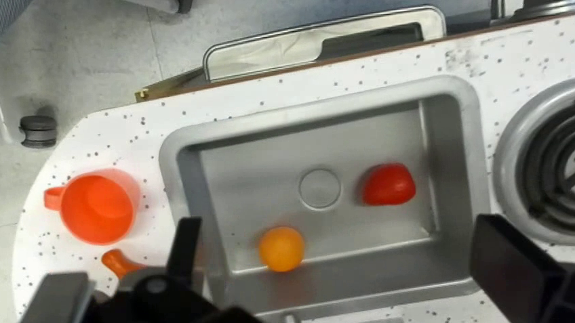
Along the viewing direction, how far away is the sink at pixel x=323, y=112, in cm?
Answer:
Around 36.7 cm.
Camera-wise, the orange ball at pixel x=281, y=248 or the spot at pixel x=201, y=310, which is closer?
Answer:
I'd say the spot at pixel x=201, y=310.
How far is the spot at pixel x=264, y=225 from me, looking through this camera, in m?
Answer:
0.463 m or so.
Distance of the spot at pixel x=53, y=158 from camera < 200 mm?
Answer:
No.
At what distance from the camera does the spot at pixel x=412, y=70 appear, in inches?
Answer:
I'd estimate 14.6 in.
